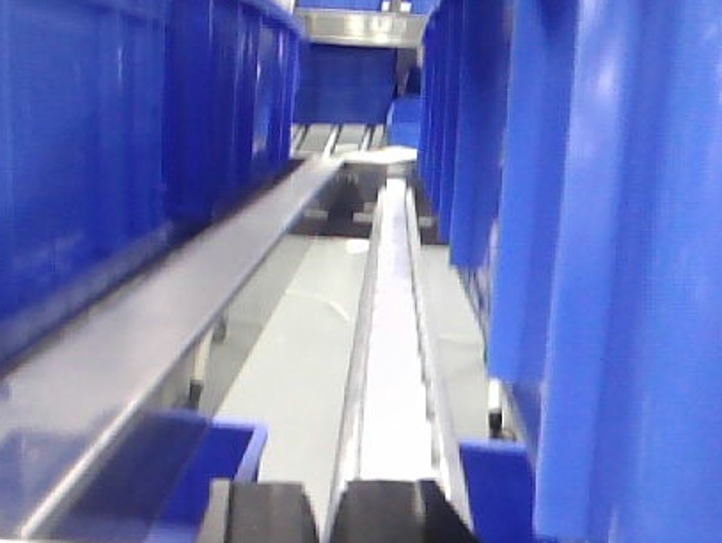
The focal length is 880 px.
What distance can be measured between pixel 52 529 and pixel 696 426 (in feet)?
0.47

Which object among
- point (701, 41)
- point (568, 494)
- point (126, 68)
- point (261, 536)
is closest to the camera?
point (261, 536)

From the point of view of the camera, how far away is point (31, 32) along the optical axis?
0.35 metres

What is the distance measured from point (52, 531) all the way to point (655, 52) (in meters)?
0.17

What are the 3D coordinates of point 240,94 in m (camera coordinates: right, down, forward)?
(-0.098, -0.143, 0.712)

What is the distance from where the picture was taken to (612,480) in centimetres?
19.3

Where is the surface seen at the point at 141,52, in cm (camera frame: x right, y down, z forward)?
(-12.9, -12.8, 51.3)

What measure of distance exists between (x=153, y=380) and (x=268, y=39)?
0.57 metres

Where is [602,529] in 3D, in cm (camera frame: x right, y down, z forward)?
(5.4, 5.8, 19.8)

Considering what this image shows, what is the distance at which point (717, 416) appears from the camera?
17.8 centimetres

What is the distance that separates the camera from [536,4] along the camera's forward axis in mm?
256

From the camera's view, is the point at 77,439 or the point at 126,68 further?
the point at 126,68

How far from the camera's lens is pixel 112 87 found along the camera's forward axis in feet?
1.53

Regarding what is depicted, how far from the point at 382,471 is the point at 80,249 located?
9.00 inches

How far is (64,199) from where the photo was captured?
0.41 m

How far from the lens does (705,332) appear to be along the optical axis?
17.4 centimetres

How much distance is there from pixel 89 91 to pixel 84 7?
0.129 feet

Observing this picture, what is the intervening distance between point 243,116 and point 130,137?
0.798ft

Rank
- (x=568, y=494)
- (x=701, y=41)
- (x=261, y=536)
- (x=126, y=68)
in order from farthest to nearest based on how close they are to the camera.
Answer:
(x=126, y=68) > (x=568, y=494) > (x=701, y=41) > (x=261, y=536)

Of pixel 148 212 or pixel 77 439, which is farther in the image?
pixel 148 212

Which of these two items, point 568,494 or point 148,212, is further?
point 148,212

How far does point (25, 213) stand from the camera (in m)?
0.37

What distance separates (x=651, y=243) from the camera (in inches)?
7.05
